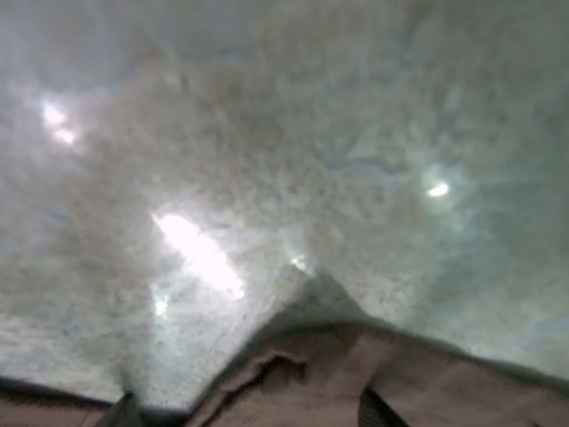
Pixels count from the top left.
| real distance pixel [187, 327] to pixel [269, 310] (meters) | 0.02 |
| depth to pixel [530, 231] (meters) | 0.07 |
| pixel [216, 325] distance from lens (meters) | 0.07 |
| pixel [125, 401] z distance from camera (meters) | 0.08 |
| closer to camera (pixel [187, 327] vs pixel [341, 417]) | pixel [187, 327] |
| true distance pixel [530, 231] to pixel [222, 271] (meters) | 0.06 |
